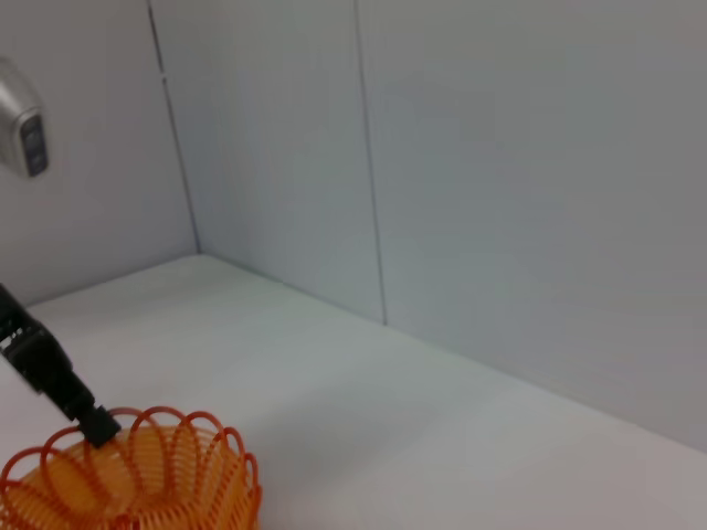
How far is pixel (614, 168) from where the picture was taken (m)? Leave out the unit.
0.398

Report the point-to-point distance between the basket at (167, 486) and pixel (199, 358). Give it in m. Leave out the unit.
0.229

Need to know the nearer one: pixel (199, 358) or the basket at (167, 486).
basket at (167, 486)

If I'm looking through this camera, how far away is pixel (250, 380) (m)? Leave out the unit.
0.574

